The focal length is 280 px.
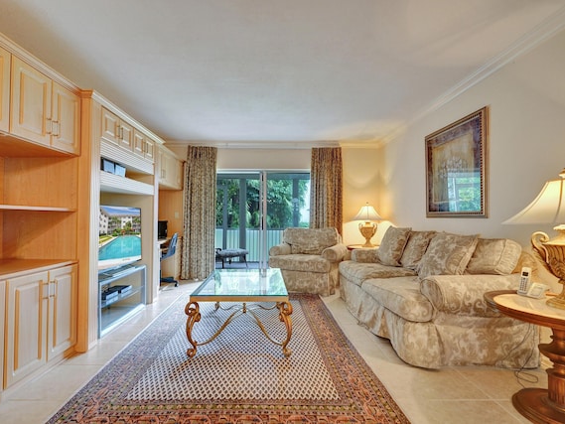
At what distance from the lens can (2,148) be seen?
1.90 m

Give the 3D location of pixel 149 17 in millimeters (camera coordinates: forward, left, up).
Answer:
(1866, 912, 1331)

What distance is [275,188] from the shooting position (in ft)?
17.1

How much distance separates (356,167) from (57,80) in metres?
4.36

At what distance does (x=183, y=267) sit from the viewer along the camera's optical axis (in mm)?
4835

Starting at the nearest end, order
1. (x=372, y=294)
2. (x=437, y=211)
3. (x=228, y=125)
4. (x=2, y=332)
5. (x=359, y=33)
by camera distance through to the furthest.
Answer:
(x=2, y=332)
(x=359, y=33)
(x=372, y=294)
(x=437, y=211)
(x=228, y=125)

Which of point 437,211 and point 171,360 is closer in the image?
point 171,360

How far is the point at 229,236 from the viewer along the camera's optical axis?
5.35 m

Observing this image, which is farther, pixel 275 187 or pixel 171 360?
pixel 275 187

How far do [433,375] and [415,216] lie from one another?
2.36m

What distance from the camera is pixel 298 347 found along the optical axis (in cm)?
237

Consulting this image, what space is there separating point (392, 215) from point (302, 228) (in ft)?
4.88

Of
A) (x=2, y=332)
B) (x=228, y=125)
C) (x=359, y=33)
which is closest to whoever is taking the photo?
(x=2, y=332)

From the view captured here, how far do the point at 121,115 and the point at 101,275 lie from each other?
1.57m

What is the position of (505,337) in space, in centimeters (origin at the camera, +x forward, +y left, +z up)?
(211, -163, -91)

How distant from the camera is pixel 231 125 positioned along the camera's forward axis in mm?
4141

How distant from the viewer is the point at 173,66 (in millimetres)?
2488

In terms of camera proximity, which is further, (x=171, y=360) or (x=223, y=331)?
(x=223, y=331)

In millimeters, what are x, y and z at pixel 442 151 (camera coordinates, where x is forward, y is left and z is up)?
(3357, -1866, 710)

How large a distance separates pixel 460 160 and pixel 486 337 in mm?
1792

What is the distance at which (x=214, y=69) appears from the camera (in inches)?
100

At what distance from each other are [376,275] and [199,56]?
270cm

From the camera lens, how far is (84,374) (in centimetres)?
189
